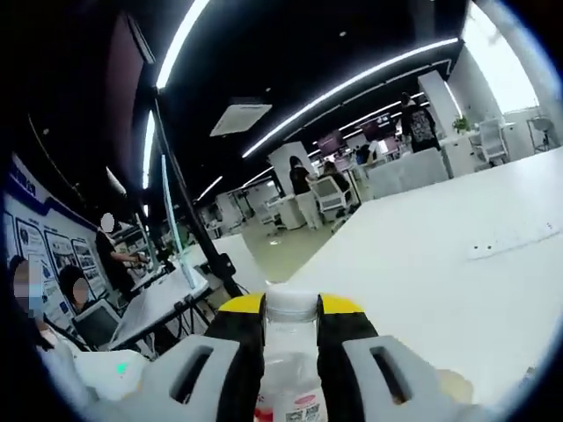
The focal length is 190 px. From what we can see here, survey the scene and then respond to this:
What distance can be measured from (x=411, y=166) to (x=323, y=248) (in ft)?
2.16

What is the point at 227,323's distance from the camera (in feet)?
0.23

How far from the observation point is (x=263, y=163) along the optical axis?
4981 millimetres

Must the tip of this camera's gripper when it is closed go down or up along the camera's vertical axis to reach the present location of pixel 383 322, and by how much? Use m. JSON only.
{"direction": "down", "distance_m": 0.109}

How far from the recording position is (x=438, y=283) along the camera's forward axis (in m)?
0.22

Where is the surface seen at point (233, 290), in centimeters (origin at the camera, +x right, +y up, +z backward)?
(-15.4, -20.6, -45.7)

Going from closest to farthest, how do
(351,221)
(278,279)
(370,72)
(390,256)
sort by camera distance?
(390,256) < (351,221) < (278,279) < (370,72)

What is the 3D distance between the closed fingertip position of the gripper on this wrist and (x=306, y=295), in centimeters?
2.1

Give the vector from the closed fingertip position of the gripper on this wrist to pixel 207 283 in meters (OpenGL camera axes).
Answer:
(-0.160, -0.068, -0.164)

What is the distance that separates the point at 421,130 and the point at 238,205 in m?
4.49

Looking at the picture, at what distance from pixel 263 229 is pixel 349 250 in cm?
457.4

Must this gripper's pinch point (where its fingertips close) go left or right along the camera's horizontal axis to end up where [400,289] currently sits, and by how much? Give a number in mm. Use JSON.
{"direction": "right", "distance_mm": 183}

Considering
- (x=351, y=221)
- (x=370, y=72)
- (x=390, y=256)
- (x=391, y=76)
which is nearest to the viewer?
(x=390, y=256)

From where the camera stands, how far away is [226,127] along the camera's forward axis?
2912 millimetres

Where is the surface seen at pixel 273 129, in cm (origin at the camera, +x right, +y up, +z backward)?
(-41.4, 203.1, -411.6)

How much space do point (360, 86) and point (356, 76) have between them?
2.749 ft

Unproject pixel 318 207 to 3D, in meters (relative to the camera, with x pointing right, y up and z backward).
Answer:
(0.526, 0.123, -3.522)

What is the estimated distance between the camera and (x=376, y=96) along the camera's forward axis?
12.799 ft

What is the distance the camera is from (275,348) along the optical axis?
260mm

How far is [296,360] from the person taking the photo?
21.9cm

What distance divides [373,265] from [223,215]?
15.990 ft

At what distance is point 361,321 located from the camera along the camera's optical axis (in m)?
0.07

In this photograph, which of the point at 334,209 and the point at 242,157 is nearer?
the point at 334,209

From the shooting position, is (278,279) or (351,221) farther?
(278,279)

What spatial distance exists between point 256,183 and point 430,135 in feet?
14.03

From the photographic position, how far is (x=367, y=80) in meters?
3.24

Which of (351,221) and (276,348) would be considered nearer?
(276,348)
